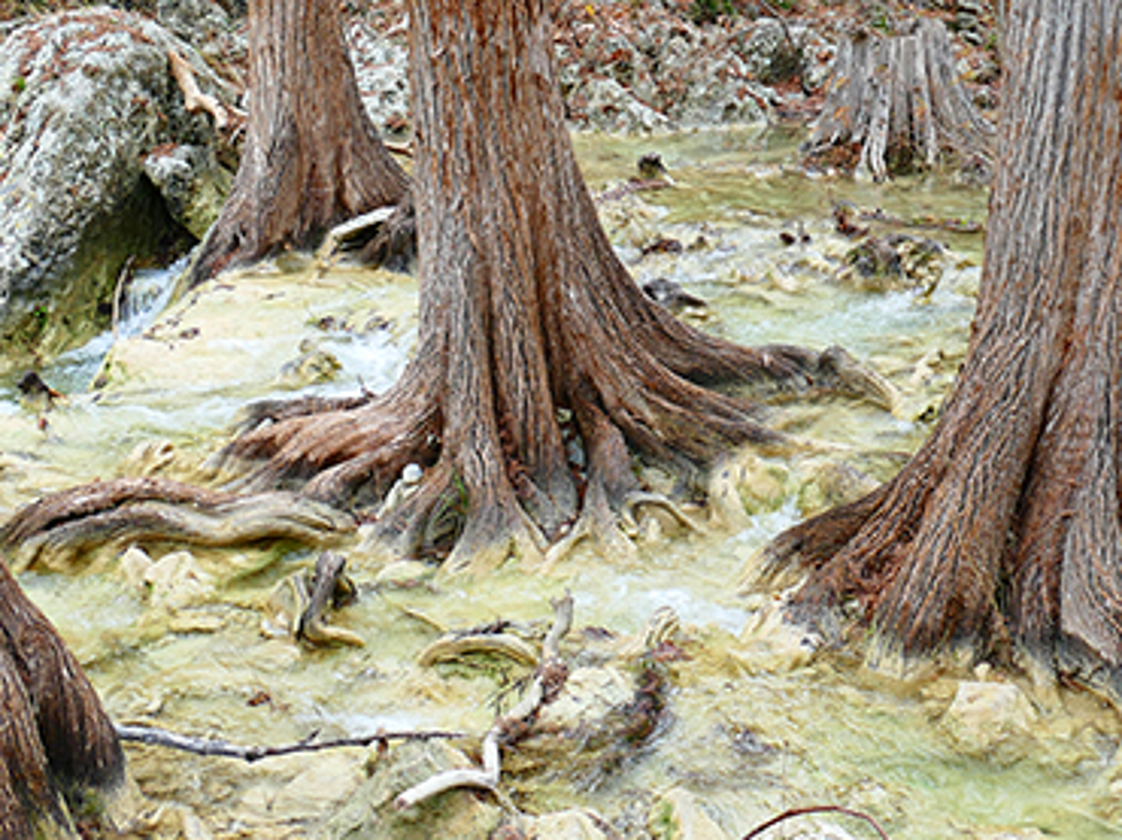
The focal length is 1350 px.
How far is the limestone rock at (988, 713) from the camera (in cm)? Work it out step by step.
Edges: (940, 719), (1038, 719)
Real size ≈ 31.1 cm
Size in pixels = 1038 - 940 = 98 px
Depth = focal length · real size / size in pixels = 1350 · 31.1 / 98 = 428.4 cm
